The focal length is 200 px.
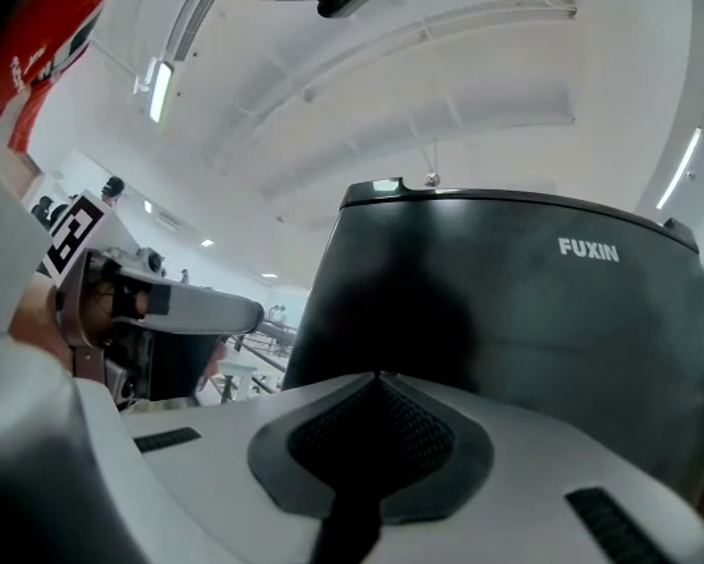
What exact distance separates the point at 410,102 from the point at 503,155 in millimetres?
1512

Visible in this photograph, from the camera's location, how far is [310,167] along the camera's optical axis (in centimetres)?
335.0

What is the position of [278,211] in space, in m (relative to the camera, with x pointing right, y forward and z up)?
(-1.909, 4.855, 1.780)

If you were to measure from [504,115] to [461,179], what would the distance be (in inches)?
50.07

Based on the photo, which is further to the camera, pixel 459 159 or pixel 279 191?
pixel 279 191

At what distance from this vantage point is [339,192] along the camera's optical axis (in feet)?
12.84

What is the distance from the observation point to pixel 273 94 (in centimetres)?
191.9

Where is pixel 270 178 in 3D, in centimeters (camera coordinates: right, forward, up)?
(-177.7, 384.2, 216.5)

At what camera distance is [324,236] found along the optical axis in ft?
18.88

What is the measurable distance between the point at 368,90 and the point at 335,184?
1.99 m

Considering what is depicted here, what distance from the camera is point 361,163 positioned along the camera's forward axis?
2.86 m

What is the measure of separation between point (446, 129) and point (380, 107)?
908mm

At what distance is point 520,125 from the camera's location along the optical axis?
1.40 m

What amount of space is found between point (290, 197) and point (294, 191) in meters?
0.30

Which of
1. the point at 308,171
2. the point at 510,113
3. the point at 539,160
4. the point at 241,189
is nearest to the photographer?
the point at 510,113

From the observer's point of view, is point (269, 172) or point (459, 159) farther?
point (269, 172)

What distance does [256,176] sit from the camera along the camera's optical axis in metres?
3.85

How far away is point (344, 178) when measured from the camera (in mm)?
3387

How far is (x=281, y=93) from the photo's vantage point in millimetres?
1885

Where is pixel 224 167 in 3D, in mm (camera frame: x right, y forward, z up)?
(-2758, 3537, 2336)

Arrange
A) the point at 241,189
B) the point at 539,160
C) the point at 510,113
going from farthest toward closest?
the point at 241,189, the point at 539,160, the point at 510,113

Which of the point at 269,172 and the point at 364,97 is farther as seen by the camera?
the point at 269,172

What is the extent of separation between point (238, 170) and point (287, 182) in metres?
1.14
